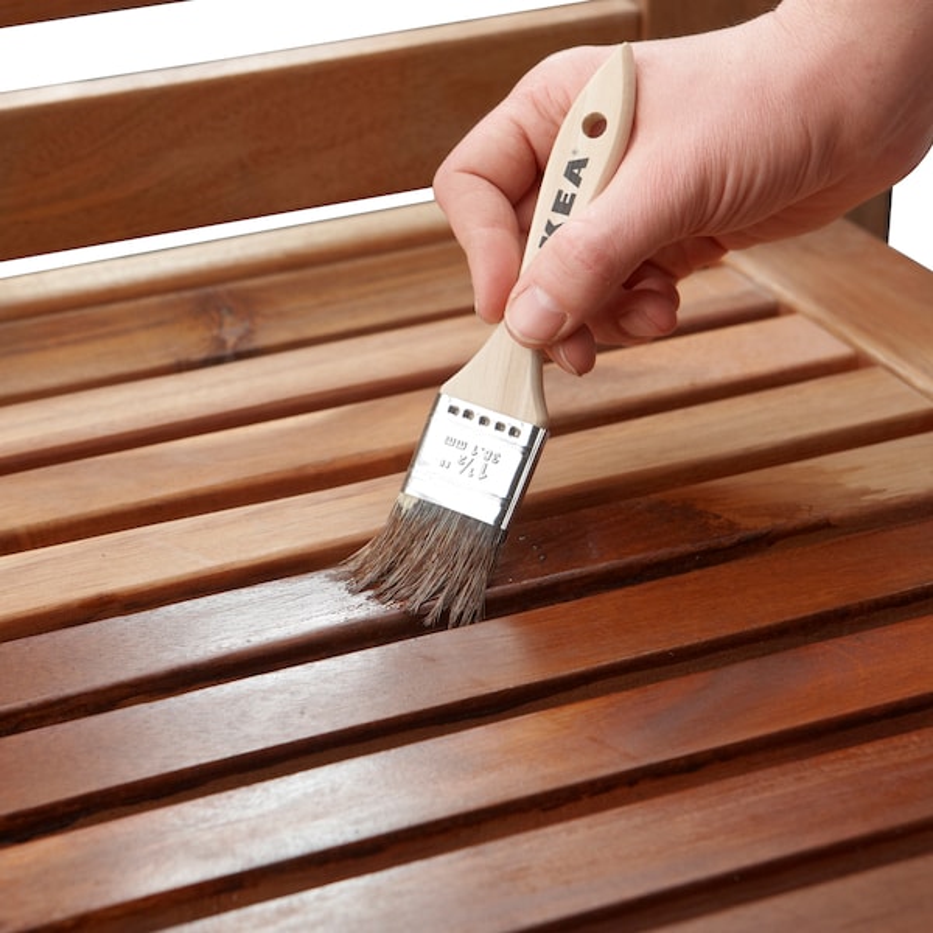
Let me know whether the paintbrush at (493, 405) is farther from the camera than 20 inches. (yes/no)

yes

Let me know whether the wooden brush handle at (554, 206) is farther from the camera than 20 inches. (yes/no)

yes

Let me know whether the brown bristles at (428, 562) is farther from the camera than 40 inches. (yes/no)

no

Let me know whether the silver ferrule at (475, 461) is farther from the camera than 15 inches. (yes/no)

yes

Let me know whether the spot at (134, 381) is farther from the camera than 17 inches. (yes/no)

yes

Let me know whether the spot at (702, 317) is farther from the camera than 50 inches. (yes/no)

no

